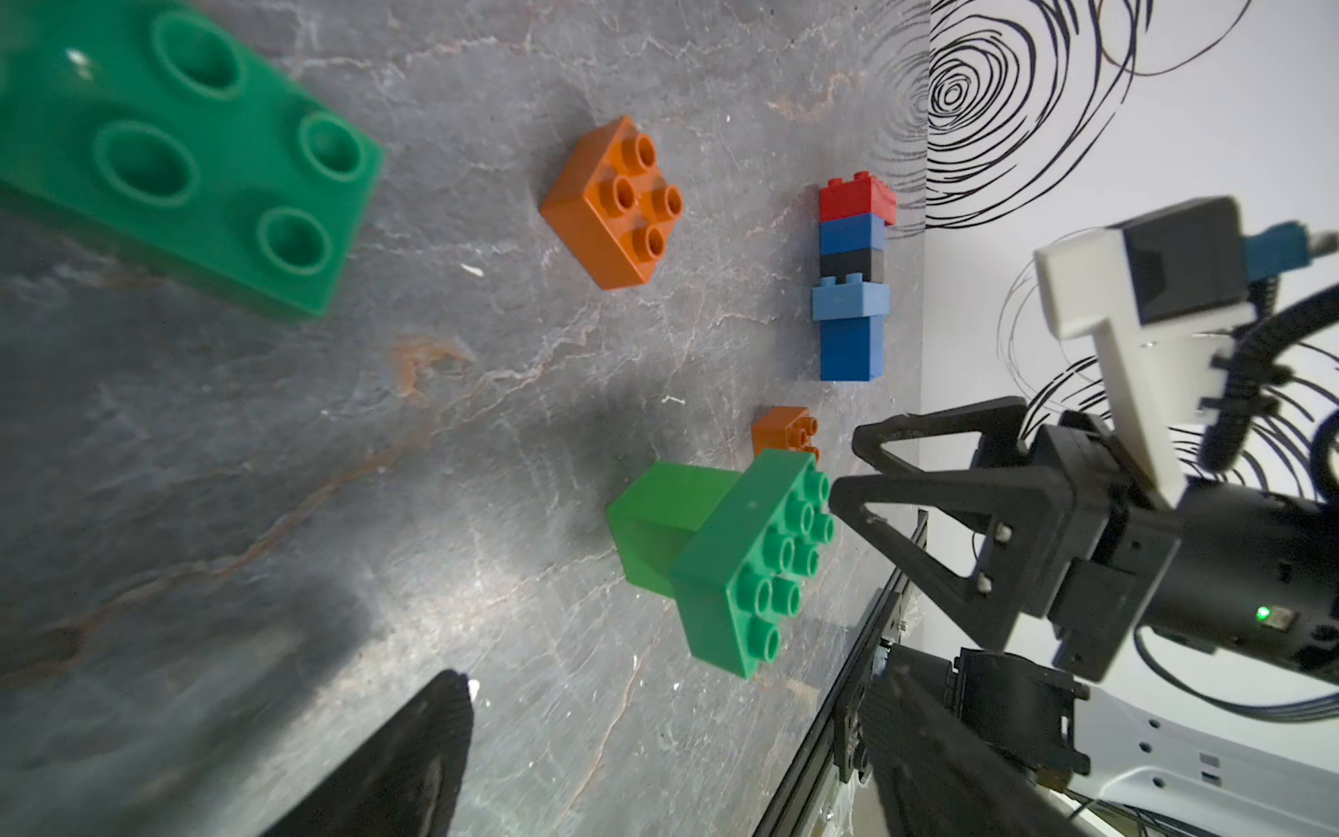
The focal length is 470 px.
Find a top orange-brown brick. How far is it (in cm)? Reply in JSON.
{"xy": [611, 207], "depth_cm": 12.6}
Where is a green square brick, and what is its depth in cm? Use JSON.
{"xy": [164, 146], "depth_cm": 6.1}
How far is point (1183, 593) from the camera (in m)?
0.162
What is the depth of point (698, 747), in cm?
21.8
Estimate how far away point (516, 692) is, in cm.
13.6
